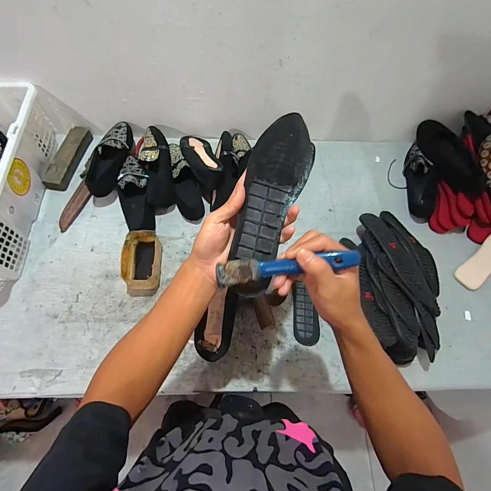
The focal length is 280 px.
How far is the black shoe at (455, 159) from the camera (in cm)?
73.9
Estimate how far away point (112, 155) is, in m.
0.69
